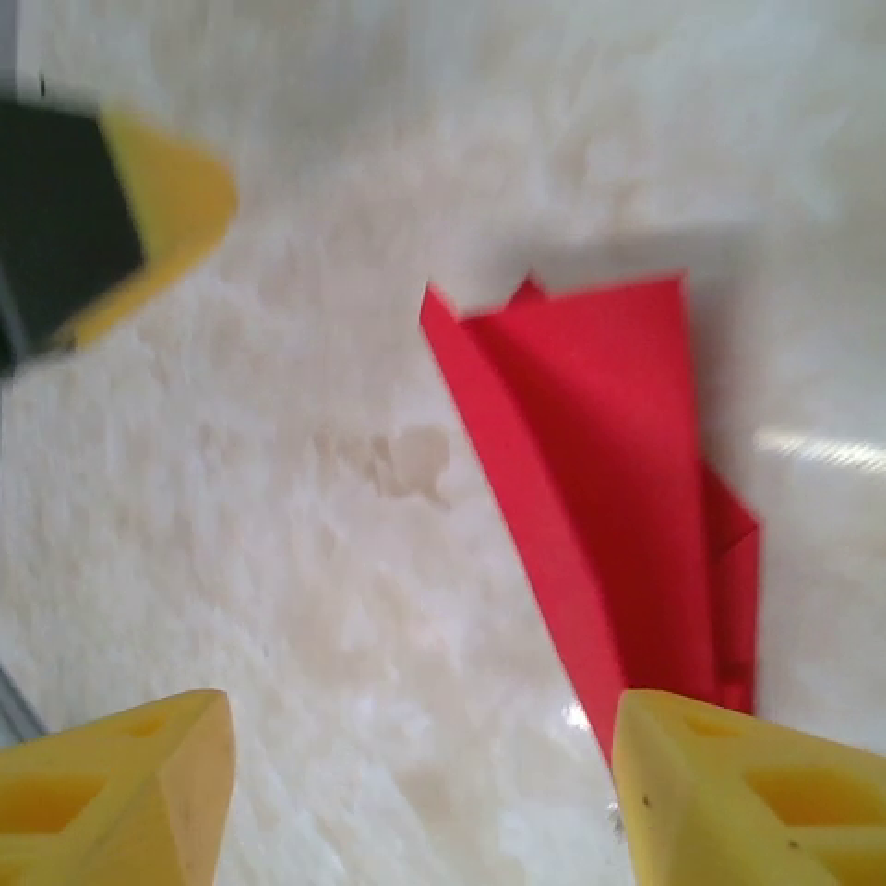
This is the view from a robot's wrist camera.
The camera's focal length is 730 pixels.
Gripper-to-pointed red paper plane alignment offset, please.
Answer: Move 0.038 m right and 0.006 m up.
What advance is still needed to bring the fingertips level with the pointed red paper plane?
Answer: 0.103 m from the fingertips.
